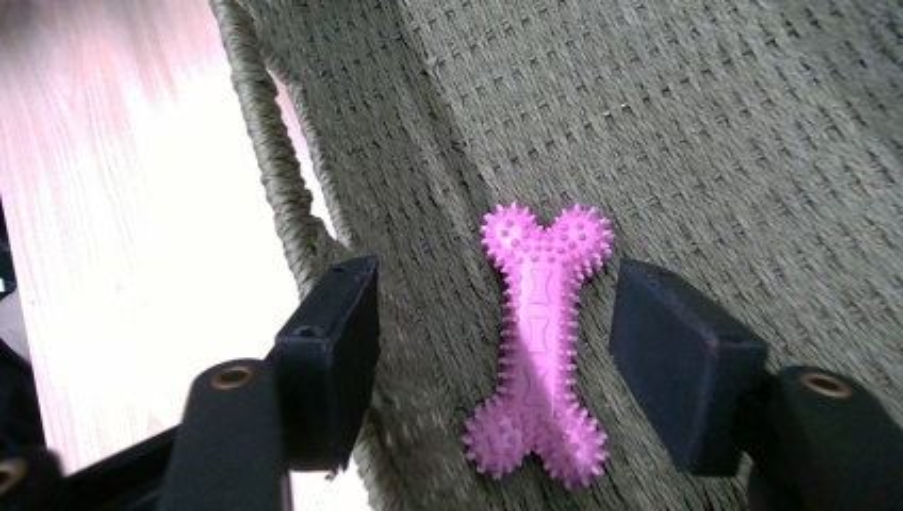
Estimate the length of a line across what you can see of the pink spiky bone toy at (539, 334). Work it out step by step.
Actual size: about 9.4 cm
Endpoints: (535, 455), (543, 225)
Apparent size = sqrt((543 - 535)^2 + (455 - 225)^2) = 230 px
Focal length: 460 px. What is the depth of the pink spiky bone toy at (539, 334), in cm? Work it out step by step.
Depth = focal length * actual size / apparent size = 460 * 9.4 / 230 = 18.8 cm
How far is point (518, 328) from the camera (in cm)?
19.2
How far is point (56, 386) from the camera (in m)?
0.274
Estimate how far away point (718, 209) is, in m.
0.213
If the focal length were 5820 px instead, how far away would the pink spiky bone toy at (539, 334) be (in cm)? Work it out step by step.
Depth = focal length * actual size / apparent size = 5820 * 9.4 / 230 = 237.9 cm
